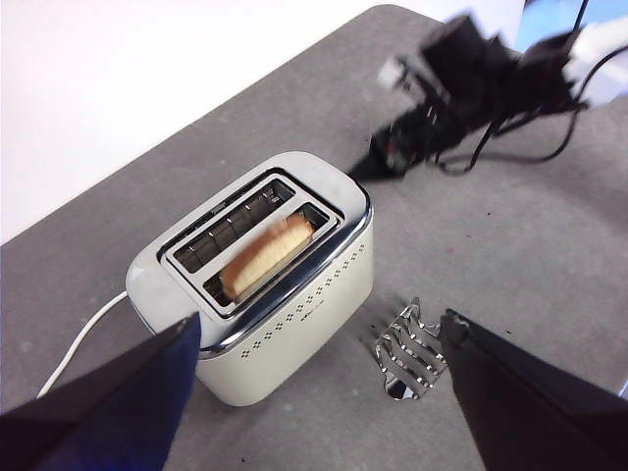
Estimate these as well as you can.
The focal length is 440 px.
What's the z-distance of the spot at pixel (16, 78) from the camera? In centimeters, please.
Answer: 61.4 centimeters
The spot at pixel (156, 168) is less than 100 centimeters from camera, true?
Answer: Yes
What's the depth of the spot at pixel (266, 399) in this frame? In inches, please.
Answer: 21.1 inches
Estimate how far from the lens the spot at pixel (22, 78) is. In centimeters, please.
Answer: 62.0 centimeters
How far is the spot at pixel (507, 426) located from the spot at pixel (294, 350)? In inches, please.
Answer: 16.2 inches
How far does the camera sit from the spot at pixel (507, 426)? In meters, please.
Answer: 0.095 meters
